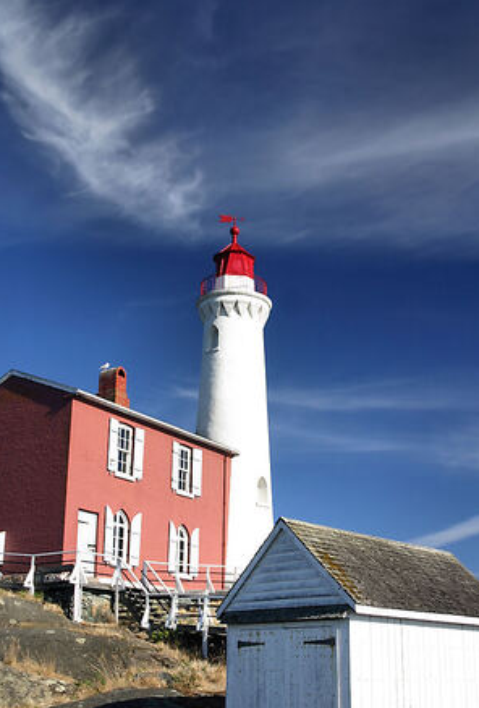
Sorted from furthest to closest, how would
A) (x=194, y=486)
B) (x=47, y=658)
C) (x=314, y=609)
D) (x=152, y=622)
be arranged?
(x=194, y=486) → (x=152, y=622) → (x=47, y=658) → (x=314, y=609)

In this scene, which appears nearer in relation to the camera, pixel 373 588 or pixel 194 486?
pixel 373 588

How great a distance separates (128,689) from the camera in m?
18.5

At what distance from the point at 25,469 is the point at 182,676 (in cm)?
1008

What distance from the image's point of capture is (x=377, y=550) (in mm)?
17485

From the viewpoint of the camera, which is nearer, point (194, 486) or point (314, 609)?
point (314, 609)

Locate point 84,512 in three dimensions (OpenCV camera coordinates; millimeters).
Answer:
(-4695, 4825, 27375)

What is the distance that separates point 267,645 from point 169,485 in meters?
16.3

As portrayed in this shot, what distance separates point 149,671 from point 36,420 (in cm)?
1053

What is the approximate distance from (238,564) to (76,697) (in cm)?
1682

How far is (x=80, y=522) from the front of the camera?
88.9 feet

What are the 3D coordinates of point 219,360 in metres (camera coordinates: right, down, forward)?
(-0.80, 0.27, 35.86)

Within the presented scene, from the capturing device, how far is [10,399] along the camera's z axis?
96.2ft

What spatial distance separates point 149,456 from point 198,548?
4.27 meters

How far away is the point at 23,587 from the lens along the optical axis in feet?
83.3

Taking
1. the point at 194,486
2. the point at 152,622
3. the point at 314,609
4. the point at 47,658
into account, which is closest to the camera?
the point at 314,609

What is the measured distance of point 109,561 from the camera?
88.4 feet

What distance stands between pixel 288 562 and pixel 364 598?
165 centimetres

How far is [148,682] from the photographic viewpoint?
19.5 meters

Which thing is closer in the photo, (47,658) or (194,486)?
(47,658)

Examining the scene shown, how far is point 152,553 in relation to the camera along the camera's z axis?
98.4 feet

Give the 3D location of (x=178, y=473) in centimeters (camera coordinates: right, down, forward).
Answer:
(-214, 424, 3188)

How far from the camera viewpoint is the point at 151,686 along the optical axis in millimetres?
19351
